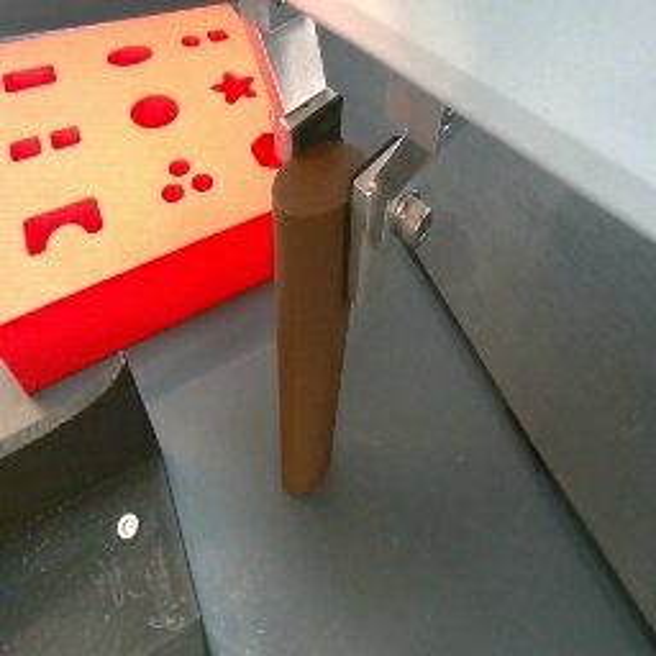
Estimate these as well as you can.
Need the farther of the spot at (x=26, y=547) and the spot at (x=488, y=190) from the camera.
A: the spot at (x=488, y=190)
B: the spot at (x=26, y=547)
Answer: A: the spot at (x=488, y=190)
Less than 400 mm from the camera: is that where the spot at (x=383, y=465) is?
A: No
B: Yes
Answer: B: Yes
Check which of the spot at (x=293, y=506) and the spot at (x=498, y=267) is farther from the camera.
A: the spot at (x=293, y=506)
B: the spot at (x=498, y=267)
Answer: B: the spot at (x=498, y=267)
